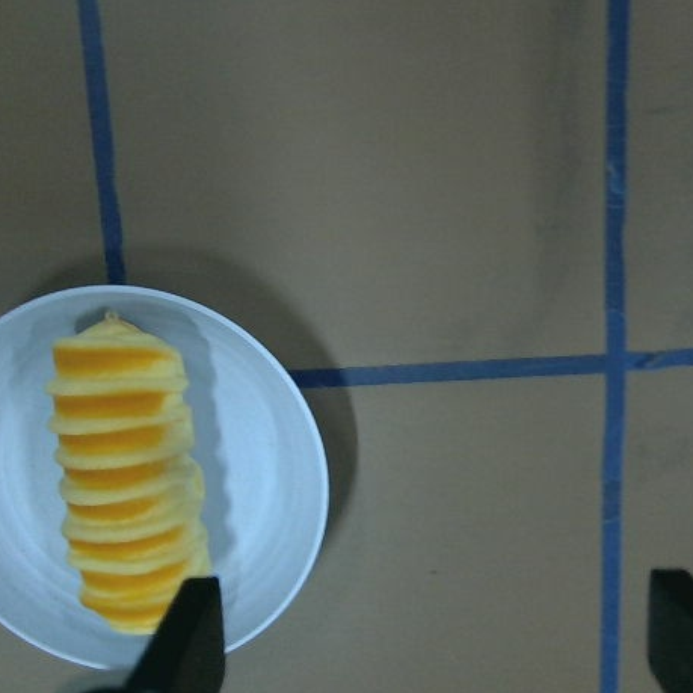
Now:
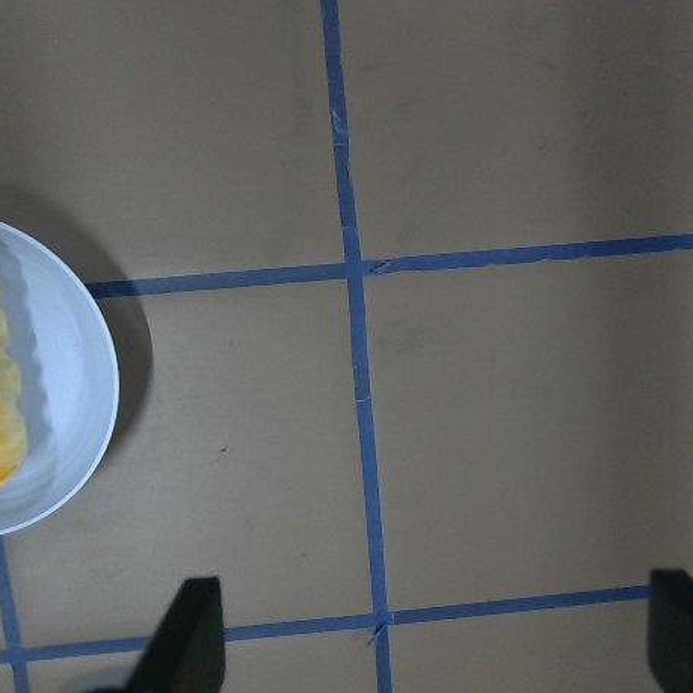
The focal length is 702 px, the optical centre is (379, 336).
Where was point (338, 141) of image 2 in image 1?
[611, 203]
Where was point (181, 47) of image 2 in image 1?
[421, 82]
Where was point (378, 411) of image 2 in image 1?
[630, 536]
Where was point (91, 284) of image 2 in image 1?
[293, 373]
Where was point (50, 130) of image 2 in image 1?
[252, 184]
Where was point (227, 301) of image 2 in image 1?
[454, 396]
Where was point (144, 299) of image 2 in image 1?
[353, 391]
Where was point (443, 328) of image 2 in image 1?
out of view
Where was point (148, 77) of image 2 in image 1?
[377, 120]
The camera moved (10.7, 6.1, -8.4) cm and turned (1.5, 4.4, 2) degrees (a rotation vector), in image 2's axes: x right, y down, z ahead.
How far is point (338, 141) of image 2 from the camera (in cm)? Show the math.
Same point in image 1: (611, 203)
Lens distortion: small
Corrected for the turn = (611, 203) rotated by (-1.5, -4.4, -2) degrees = (547, 218)
Disparity in x = 547 − 338 = 209 px
Pixels from centre = 547 − 379 = 168 px
Depth = (focal length × move right − pixels from centre × move ahead) ÷ disparity = (702 × 10.7 − 168 × (-8.4)) ÷ 209 = (7511.4 − (-1411.2)) ÷ 209 = 8922.6 ÷ 209 = 42.7 cm
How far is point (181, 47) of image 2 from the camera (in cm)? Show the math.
Same point in image 1: (421, 82)
Lens distortion: small
Corrected for the turn = (421, 82) rotated by (-1.5, -4.4, -2) degrees = (358, 103)
Disparity in x = 358 − 181 = 177 px
Pixels from centre = 358 − 379 = -21 px
Depth = (focal length × move right − pixels from centre × move ahead) ÷ disparity = (702 × 10.7 − (-21) × (-8.4)) ÷ 177 = (7511.4 − 176.4) ÷ 177 = 7335 ÷ 177 = 41.4 cm
